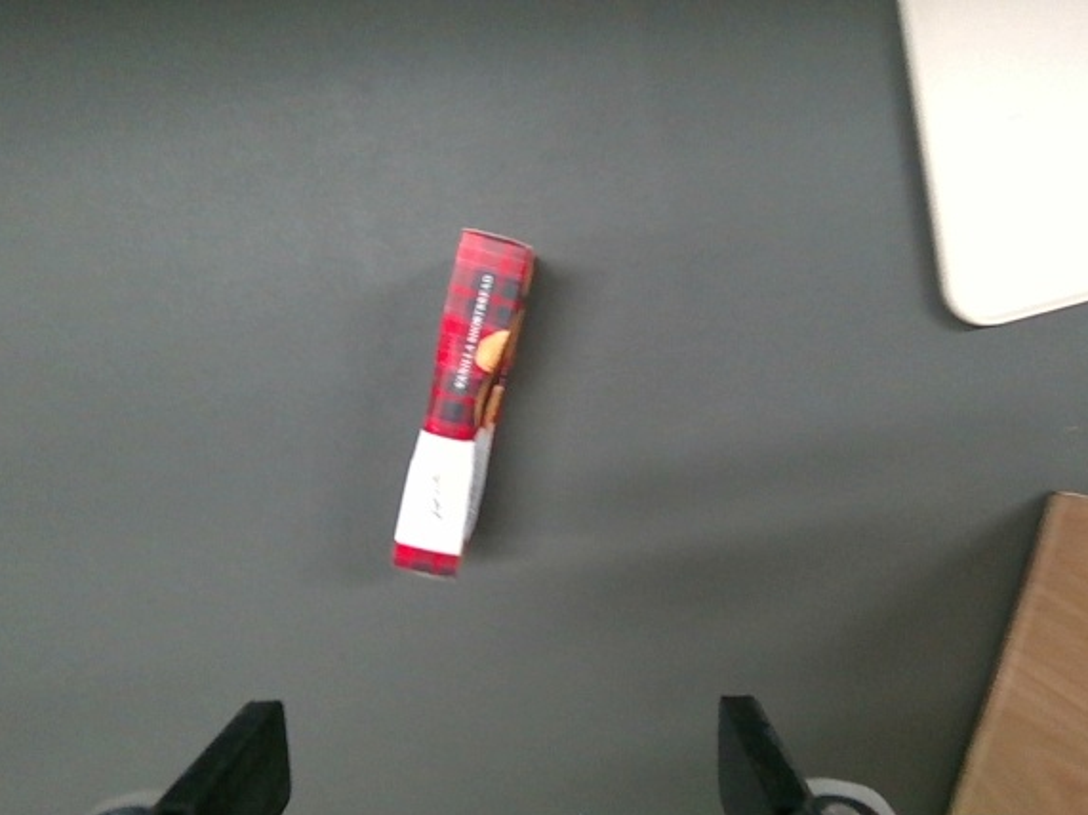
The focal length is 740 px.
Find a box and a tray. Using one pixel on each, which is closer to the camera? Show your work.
Box: at (467, 400), depth ~ 43.4 cm
Tray: at (1031, 153), depth ~ 50.8 cm
Compare the depths: 43.4 < 50.8
Answer: box
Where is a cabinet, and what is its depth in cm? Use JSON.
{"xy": [1071, 707], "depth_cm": 51.1}
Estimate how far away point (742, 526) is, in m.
0.562
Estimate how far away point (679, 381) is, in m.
0.538
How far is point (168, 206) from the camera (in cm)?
50.7
